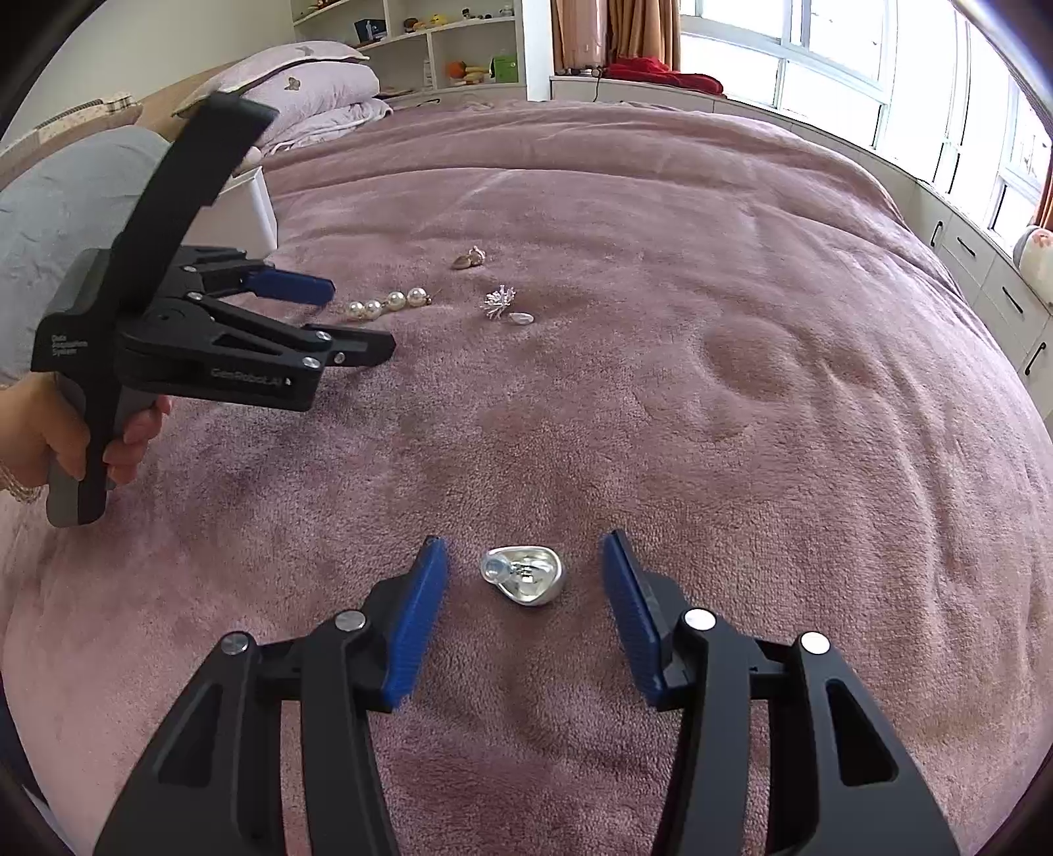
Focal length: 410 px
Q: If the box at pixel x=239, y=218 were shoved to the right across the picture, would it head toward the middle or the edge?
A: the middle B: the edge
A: A
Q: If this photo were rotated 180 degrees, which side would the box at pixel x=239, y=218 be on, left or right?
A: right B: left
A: A
